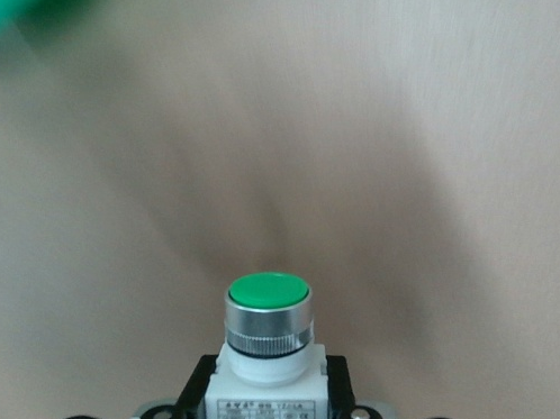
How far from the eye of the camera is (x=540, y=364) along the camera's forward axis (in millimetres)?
194

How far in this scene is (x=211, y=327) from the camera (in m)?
0.23

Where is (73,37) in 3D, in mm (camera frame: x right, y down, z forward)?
(-92, -76, 198)

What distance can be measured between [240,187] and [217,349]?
0.293 feet

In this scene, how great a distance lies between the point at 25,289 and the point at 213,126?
145mm

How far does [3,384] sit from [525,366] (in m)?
0.29

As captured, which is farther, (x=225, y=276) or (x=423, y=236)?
(x=225, y=276)

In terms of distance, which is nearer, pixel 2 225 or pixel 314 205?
pixel 314 205

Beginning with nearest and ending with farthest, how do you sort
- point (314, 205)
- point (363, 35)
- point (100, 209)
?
point (363, 35)
point (314, 205)
point (100, 209)

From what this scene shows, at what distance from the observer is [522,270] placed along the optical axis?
0.604 ft

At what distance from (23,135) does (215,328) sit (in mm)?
134

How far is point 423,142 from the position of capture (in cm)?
17.8

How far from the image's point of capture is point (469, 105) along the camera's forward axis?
0.17m

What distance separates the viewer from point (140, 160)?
208 mm

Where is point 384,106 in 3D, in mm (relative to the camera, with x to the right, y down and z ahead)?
(43, -42, 178)

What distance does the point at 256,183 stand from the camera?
0.20m

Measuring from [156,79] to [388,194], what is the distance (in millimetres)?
114

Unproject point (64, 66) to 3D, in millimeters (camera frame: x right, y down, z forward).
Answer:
(-98, -65, 202)

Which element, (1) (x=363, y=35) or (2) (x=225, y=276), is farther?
(2) (x=225, y=276)

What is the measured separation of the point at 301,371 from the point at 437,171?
9.9cm

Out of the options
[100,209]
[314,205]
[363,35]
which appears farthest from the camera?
[100,209]

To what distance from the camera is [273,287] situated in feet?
0.47

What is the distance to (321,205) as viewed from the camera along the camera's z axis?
19.5 centimetres
